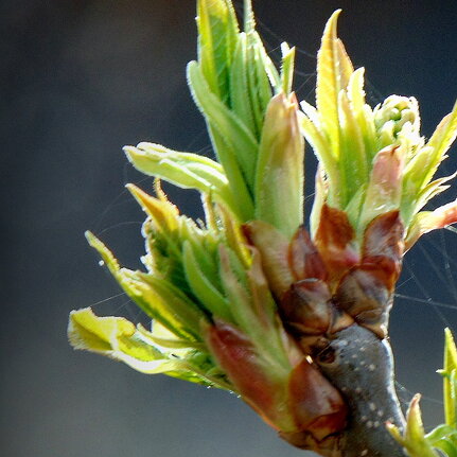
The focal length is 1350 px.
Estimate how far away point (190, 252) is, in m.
0.131
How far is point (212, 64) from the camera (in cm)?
13.6
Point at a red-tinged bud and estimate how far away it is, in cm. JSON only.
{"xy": [279, 384], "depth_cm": 12.9}
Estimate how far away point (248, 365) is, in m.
0.128
